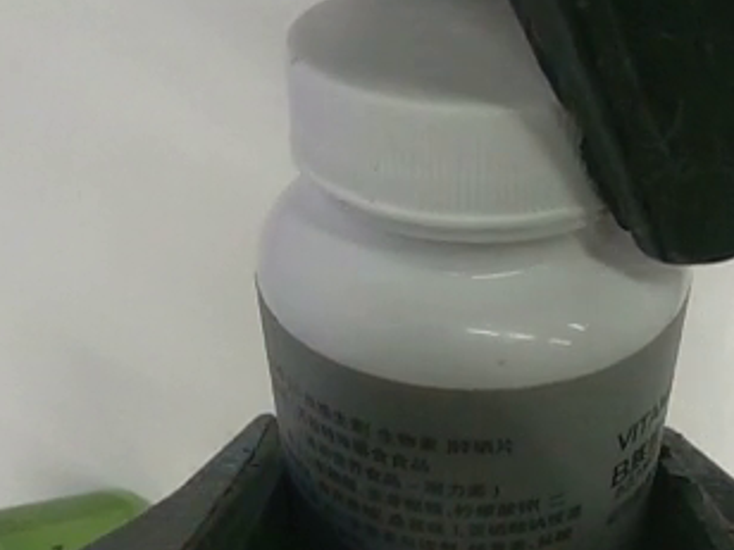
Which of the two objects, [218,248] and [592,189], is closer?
[592,189]

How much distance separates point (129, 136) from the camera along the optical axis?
384 millimetres

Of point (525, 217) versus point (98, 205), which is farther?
point (98, 205)

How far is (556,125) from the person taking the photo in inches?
3.26

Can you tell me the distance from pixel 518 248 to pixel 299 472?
4.3 cm

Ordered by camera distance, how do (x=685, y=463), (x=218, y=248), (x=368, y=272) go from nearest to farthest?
1. (x=368, y=272)
2. (x=685, y=463)
3. (x=218, y=248)

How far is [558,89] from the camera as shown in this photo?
0.080m

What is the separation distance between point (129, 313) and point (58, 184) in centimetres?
6.2

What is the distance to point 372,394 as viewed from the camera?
9.4 centimetres

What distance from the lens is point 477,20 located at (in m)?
0.097

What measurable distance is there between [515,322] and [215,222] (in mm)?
288

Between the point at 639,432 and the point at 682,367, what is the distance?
0.702 ft

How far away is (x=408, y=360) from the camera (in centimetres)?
9.1

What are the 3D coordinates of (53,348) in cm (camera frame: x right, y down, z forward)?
(-12.1, 3.0, 38.4)

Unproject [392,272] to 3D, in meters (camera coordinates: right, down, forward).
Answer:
(0.003, 0.000, 0.091)

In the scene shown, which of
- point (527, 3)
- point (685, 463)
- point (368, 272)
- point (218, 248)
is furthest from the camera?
point (218, 248)

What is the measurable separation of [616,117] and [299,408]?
4.9cm

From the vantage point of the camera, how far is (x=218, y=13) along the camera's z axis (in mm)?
377

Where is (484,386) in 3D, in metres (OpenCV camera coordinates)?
(0.012, 0.011, 0.090)

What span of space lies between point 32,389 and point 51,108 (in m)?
0.112

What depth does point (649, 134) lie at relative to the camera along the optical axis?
0.076 m

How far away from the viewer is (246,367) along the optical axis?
1.168 feet
